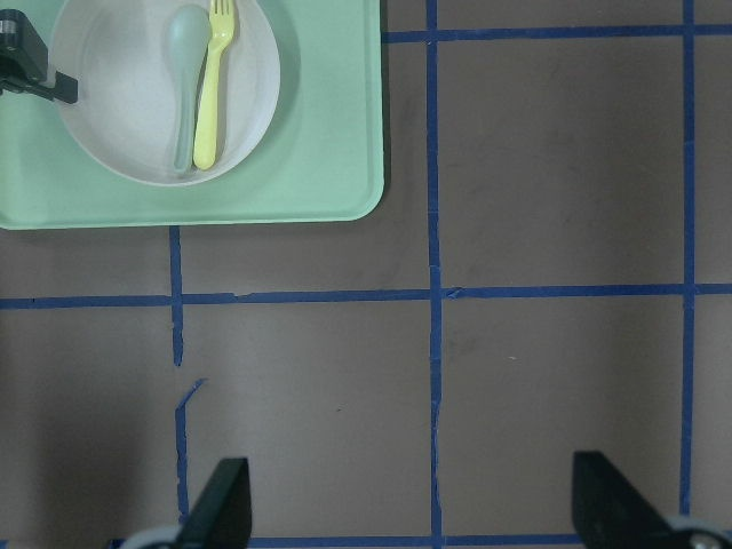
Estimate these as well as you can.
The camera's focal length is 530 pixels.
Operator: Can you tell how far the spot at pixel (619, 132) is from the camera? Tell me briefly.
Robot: Around 49.1 cm.
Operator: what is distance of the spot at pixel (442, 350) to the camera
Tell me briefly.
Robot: 50.4 cm.
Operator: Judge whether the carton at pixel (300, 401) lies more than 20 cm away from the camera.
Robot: I can't see the carton here.
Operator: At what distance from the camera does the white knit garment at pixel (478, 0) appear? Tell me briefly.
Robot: I can't see the white knit garment here.
